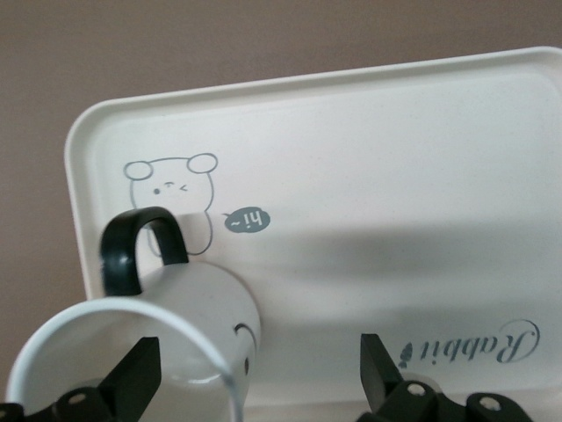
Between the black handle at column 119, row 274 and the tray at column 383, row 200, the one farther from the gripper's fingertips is the tray.
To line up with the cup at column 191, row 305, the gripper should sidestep left.
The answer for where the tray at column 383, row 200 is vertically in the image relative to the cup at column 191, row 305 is up.
